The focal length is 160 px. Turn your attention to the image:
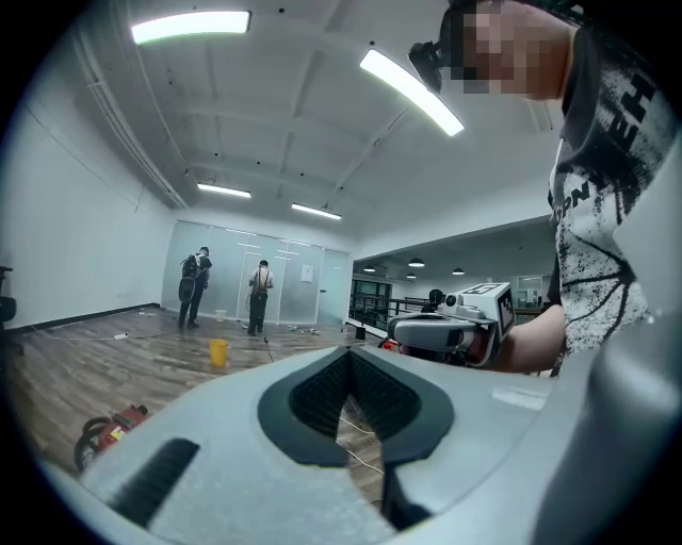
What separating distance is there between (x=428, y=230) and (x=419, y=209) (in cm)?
57.4

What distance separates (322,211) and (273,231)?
1.695 metres

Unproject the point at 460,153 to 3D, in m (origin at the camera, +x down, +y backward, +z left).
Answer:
(-2.121, -2.189, -2.093)

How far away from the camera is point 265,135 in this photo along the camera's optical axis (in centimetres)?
241.2

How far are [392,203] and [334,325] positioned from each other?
3867 millimetres

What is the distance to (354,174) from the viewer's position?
3.400 metres

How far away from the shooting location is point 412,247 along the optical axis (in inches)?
131.15

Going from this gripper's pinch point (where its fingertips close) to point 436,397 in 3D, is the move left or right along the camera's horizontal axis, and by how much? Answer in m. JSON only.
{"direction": "right", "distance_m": 0.030}

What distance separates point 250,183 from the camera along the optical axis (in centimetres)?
367.0

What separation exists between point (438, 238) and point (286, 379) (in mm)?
3224

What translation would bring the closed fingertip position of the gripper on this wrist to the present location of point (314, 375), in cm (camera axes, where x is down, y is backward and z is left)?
(0.2, 3.6, 2.4)

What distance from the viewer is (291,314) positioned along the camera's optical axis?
173.00 inches

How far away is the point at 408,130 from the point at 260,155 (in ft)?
10.256

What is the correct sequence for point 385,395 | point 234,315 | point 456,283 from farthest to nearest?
point 456,283, point 234,315, point 385,395

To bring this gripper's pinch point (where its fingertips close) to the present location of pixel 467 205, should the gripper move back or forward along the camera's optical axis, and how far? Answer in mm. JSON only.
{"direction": "forward", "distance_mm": 2125}

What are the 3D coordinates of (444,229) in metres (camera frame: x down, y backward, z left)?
(-0.723, -2.612, -1.783)

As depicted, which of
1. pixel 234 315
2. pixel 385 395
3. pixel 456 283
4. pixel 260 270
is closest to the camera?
pixel 385 395

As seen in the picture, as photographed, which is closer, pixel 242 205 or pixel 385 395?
pixel 385 395

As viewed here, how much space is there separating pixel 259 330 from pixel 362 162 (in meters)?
4.315

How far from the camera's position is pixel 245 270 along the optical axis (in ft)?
12.882

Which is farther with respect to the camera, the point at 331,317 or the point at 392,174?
the point at 331,317

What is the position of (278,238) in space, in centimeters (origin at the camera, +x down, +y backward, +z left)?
(-87.1, -438.5, 196.2)

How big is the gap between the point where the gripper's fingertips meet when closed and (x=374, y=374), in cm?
3.0

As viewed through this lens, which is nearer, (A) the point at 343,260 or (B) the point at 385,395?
(B) the point at 385,395

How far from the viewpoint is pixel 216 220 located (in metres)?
3.621

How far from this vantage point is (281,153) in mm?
2852

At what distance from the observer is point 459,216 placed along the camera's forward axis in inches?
93.00
